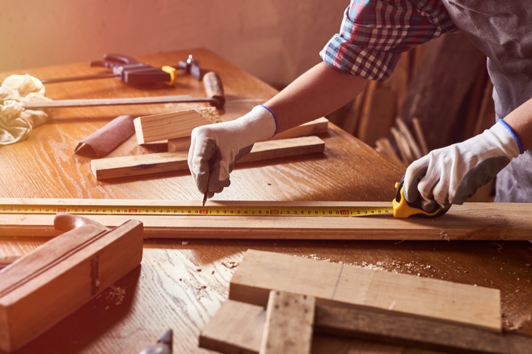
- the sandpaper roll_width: 0.04 m
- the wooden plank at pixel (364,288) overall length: 0.32 m
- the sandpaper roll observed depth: 1.36 m
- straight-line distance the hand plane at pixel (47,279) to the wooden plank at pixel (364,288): 0.37 m
